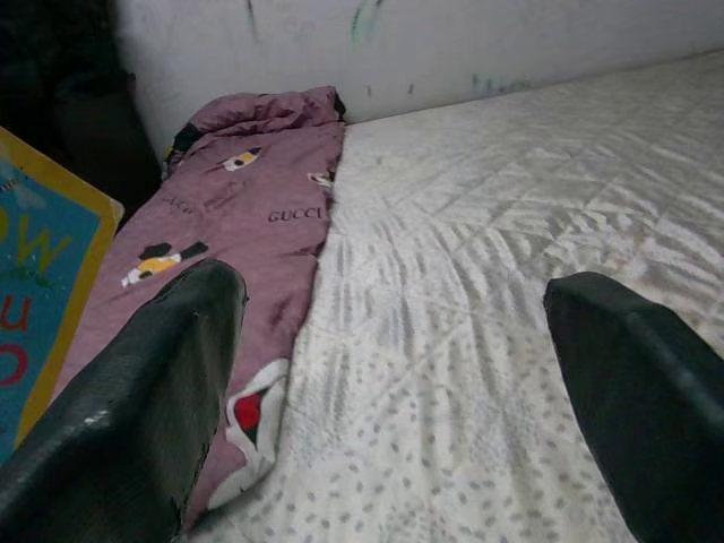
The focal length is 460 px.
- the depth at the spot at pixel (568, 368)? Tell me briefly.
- The range from the camera to the spot at pixel (568, 368) is 9.5 cm.
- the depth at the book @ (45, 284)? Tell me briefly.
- The range from the camera to the book @ (45, 284) is 27.6 cm.
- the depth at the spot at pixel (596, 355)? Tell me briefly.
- The range from the camera to the spot at pixel (596, 355) is 8.3 cm.
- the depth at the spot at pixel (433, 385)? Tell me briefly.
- The range from the camera to the spot at pixel (433, 385) is 42.5 cm.
